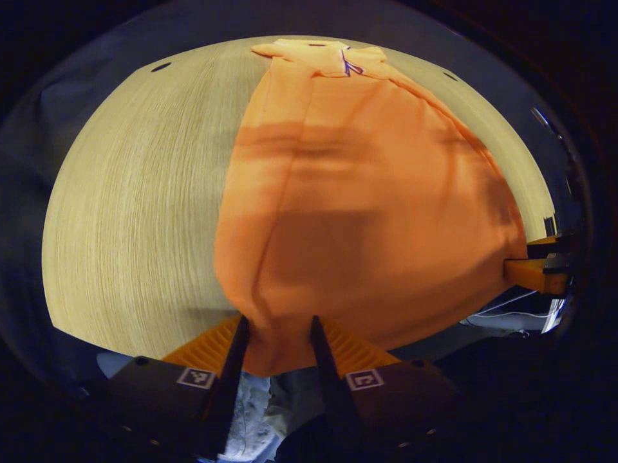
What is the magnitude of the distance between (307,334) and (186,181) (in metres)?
0.189

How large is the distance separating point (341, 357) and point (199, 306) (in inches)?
4.82

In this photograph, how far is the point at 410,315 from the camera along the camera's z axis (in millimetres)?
159

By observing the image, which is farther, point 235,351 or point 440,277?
point 440,277

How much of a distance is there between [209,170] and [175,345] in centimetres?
19.4

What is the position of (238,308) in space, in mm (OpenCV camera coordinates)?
(-52, 67, 140)

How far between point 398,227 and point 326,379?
0.484 ft

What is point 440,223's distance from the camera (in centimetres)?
18.1

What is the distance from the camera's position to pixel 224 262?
0.497ft

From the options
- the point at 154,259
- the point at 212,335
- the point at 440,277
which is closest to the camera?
the point at 212,335

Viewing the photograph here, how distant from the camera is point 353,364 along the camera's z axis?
0.082 m

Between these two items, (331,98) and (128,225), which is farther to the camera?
(331,98)

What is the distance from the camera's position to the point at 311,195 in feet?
0.556

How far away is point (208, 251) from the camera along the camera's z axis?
155 millimetres

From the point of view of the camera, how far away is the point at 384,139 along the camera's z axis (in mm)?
192

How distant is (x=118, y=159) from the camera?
0.163 meters

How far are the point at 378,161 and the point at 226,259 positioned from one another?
17.3cm

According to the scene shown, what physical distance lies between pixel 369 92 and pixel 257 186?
22.5cm

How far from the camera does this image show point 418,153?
0.638ft

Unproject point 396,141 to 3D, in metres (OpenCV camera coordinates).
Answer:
(0.100, -0.112, 0.194)

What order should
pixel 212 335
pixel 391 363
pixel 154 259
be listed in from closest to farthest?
pixel 391 363 < pixel 212 335 < pixel 154 259

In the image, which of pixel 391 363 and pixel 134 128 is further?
pixel 134 128

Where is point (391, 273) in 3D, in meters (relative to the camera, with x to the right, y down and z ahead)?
(0.072, 0.040, 0.164)
